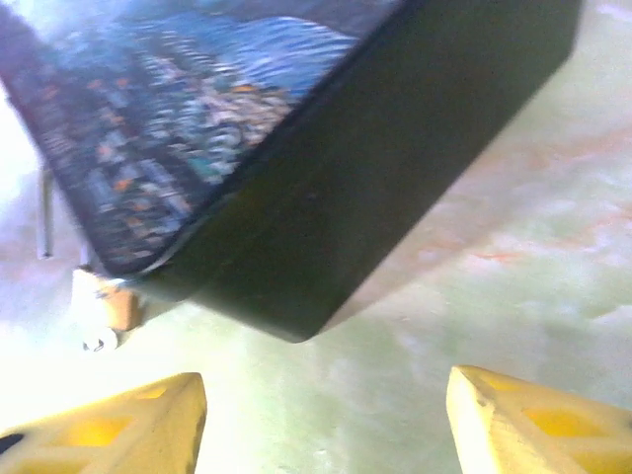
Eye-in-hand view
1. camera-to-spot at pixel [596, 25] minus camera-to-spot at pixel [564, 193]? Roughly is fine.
The depth of the spot at pixel [596, 25] exceeds that of the spot at pixel [564, 193] by 22 millimetres.
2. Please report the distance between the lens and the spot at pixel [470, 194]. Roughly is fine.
Along the camera's viewing axis, the spot at pixel [470, 194] is 149 millimetres out.
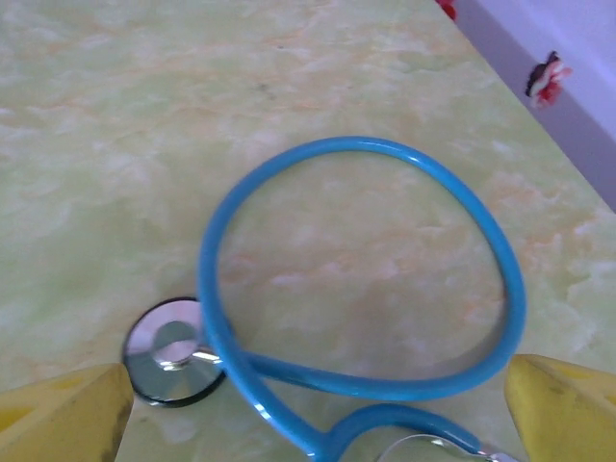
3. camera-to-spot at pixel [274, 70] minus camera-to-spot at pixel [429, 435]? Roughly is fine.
The depth of the spot at pixel [274, 70] exceeds that of the spot at pixel [429, 435] by 121 millimetres.
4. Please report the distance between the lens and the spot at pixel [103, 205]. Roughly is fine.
Along the camera's viewing axis, the spot at pixel [103, 205] is 194 millimetres out.
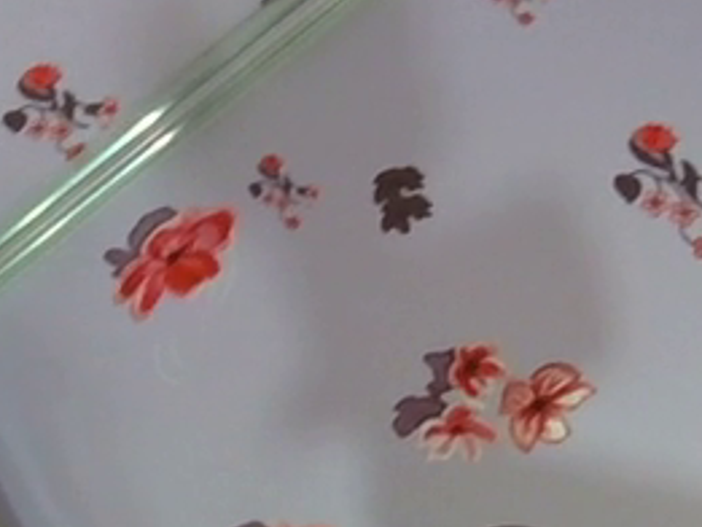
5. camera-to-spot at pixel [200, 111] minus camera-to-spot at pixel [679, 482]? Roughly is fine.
The depth of the spot at pixel [200, 111] exceeds that of the spot at pixel [679, 482] by 188 millimetres.
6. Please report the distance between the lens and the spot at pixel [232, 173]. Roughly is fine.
Along the camera's viewing axis, the spot at pixel [232, 173] is 885 millimetres out.
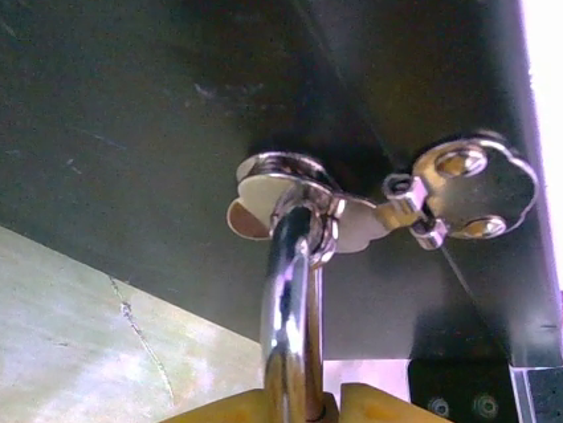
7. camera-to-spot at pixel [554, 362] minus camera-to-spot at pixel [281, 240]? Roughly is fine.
The depth of the spot at pixel [554, 362] exceeds that of the spot at pixel [281, 240] by 96 millimetres.
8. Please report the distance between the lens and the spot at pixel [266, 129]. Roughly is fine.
Along the camera's viewing axis, the spot at pixel [266, 129] is 64 millimetres out.
